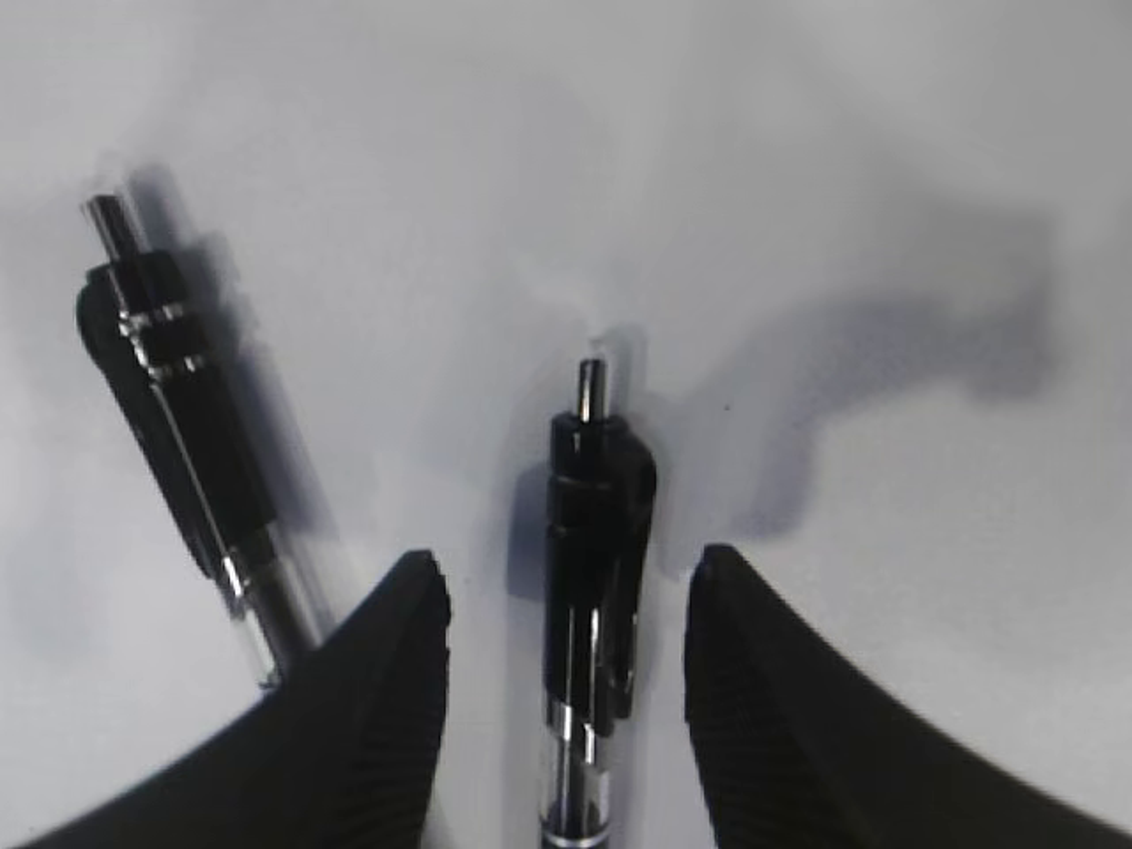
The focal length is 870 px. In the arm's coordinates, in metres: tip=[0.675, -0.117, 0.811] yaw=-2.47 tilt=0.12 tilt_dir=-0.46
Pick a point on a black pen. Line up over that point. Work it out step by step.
Black pen: at (604, 469)
Going straight down, the gripper lands at: (562, 552)
Error right in the image ≈ 0.006 m
Error up in the image ≈ 0.012 m
Image right, in the arm's axes = (cos(yaw), sin(yaw)) = (cos(-2.47), sin(-2.47)) = (-0.783, -0.622)
Image up, in the arm's axes = (-sin(yaw), cos(yaw)) = (0.622, -0.783)
Move = error right · image right + error up · image up = 0.006 · (-0.783, -0.622) + 0.012 · (0.622, -0.783) = (0.003, -0.013) m
Target = tip + move = (0.675, -0.117) + (0.003, -0.013) = (0.678, -0.130) m
Distance to move = √(0.003² + (-0.013)²) = 0.013 m
Lined up to begin with (within 0.02 m)? 0.013 < 0.02, so yes
